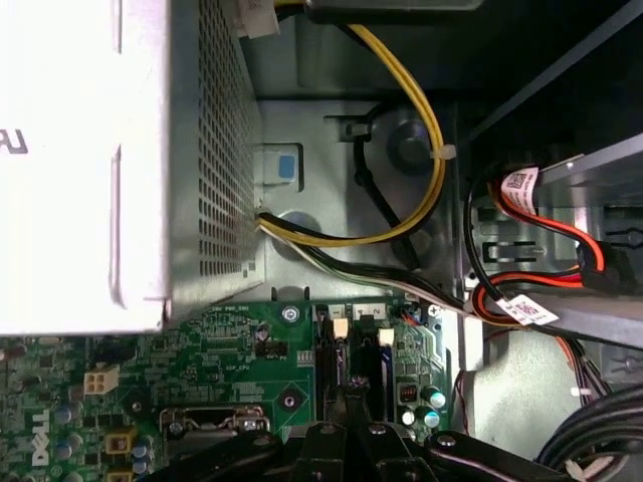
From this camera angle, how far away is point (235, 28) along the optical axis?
0.127 meters

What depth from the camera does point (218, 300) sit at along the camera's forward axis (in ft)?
0.312

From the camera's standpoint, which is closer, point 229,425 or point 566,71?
point 566,71

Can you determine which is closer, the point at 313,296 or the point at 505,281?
the point at 505,281

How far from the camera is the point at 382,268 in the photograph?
20.3cm

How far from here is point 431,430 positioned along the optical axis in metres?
0.199

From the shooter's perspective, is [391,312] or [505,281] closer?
[505,281]

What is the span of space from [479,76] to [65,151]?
18.3 centimetres

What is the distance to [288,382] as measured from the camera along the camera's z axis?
0.198m

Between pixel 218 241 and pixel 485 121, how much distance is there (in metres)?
0.154

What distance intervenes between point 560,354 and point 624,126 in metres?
0.153

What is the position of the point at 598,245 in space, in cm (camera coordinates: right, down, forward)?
(9.3, 0.0, 13.2)

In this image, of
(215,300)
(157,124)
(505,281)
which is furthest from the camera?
(505,281)

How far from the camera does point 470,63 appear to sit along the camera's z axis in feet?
0.570

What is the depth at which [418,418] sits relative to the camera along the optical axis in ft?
0.635

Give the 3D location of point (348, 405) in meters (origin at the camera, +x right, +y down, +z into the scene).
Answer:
(0.009, 0.052, 0.129)

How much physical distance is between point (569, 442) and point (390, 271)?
10.1 centimetres

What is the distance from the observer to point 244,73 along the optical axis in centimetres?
14.5

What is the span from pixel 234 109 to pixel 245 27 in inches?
1.14

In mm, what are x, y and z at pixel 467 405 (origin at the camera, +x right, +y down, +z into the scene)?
(80, 86, 214)

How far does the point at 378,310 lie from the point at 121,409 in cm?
13.6

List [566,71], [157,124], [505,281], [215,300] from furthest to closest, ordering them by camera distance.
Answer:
1. [505,281]
2. [566,71]
3. [215,300]
4. [157,124]

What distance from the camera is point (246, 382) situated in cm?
19.8
